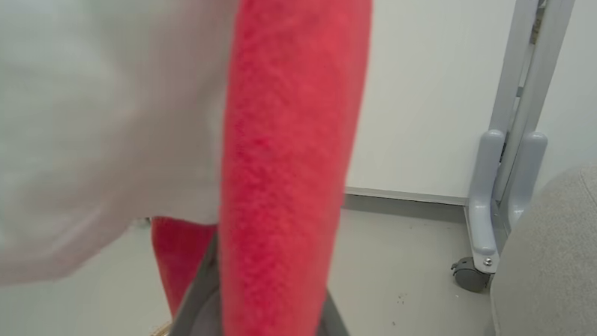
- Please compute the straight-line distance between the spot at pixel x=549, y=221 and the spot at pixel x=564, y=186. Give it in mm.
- Around 50 mm.
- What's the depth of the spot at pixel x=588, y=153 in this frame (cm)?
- Around 72.8 cm.
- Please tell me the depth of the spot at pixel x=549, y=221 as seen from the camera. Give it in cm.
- Around 43.1 cm.
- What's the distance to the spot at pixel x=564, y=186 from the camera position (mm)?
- Around 451 mm.
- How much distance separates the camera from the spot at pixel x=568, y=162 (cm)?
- Around 74.5 cm.
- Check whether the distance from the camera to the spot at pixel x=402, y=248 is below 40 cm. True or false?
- False.
